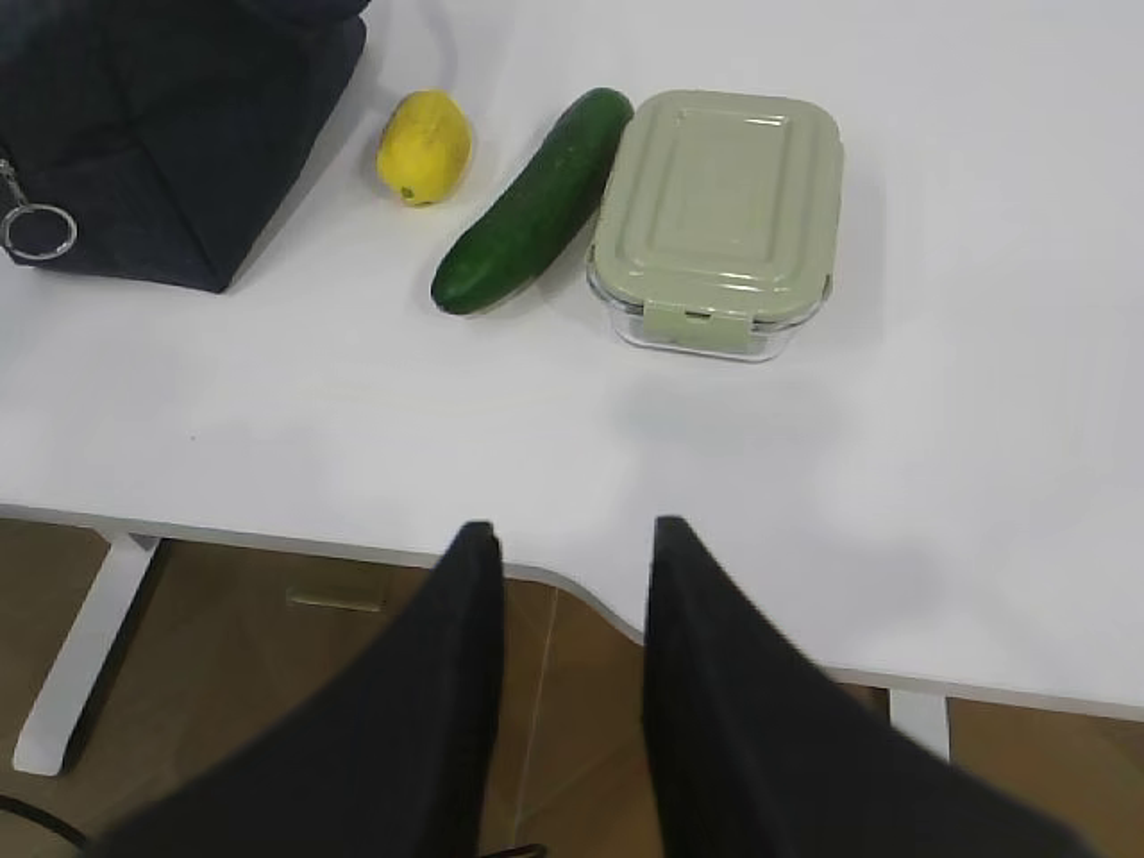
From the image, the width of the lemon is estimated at 1.7 inches.
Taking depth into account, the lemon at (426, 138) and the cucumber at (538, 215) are 3.3 inches apart.
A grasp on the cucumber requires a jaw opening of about 1.6 inches.
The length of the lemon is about 2.4 inches.
